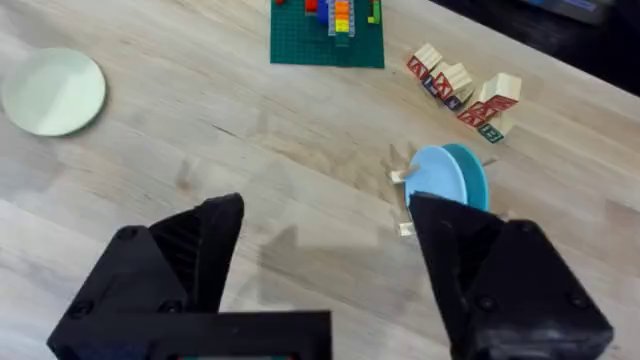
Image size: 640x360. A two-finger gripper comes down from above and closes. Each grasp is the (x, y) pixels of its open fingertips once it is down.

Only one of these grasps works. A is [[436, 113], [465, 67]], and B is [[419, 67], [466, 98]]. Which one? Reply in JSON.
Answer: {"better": "A", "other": "finger_hits_object"}

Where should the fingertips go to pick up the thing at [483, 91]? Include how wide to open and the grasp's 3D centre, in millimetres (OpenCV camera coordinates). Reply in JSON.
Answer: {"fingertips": [[481, 73], [515, 109]], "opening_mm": 62, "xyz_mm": [220, -106, 464]}

